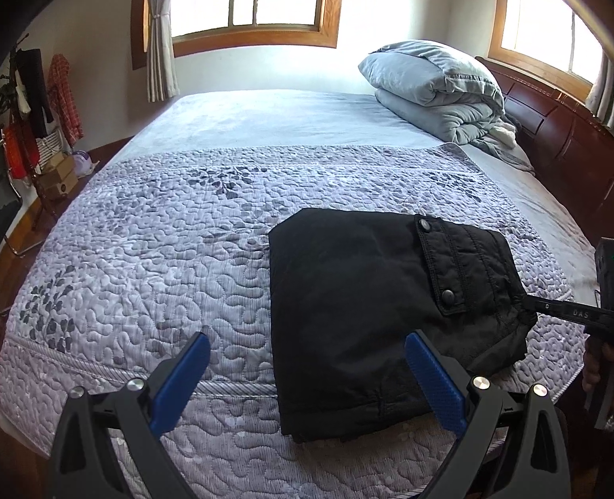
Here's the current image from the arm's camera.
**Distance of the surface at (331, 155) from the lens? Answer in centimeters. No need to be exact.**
64cm

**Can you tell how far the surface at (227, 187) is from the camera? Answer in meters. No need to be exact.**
0.47m

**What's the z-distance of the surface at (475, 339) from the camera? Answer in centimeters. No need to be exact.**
20cm

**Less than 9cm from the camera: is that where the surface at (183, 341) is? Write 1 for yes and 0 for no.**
0

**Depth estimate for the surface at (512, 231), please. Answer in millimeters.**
433mm

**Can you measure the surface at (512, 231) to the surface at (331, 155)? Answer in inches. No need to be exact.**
20in

